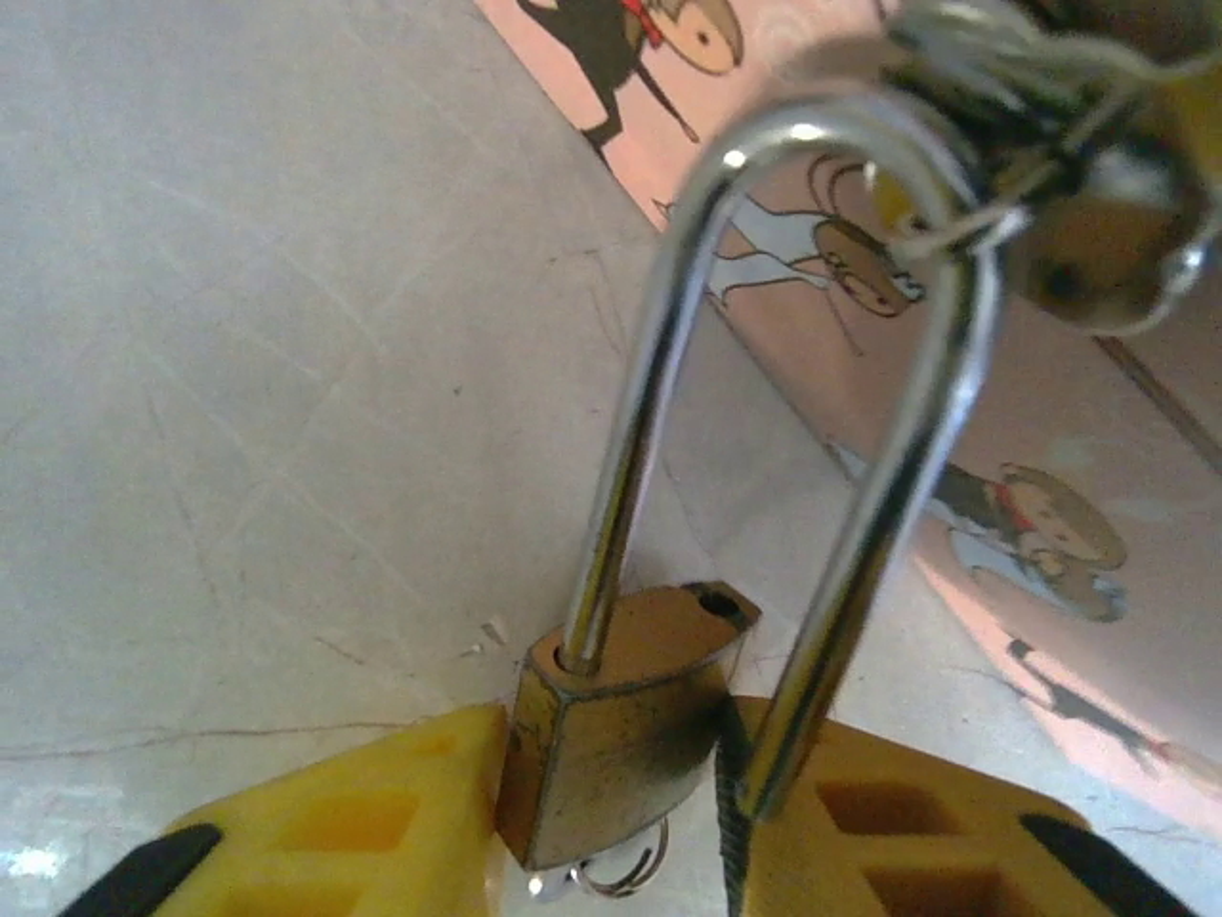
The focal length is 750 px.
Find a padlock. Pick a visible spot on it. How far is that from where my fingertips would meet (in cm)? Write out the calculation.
Where the fingertips would meet: at (614, 743), depth ≈ 9.3 cm
Padlock: at (608, 723), depth ≈ 7.7 cm
Forward = object depth − fingertip depth = 7.7 − 9.3 = -1.6 cm
Right of the fingertips ≈ -0.1 cm
Down from the fingertips ≈ -0.8 cm
Total distance = √(forward² + right² + down²) = √((-1.6)² + (-0.1)² + (-0.8)²) = 1.8 cm
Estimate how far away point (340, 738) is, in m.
0.09
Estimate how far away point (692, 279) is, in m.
0.06
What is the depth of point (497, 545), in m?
0.09
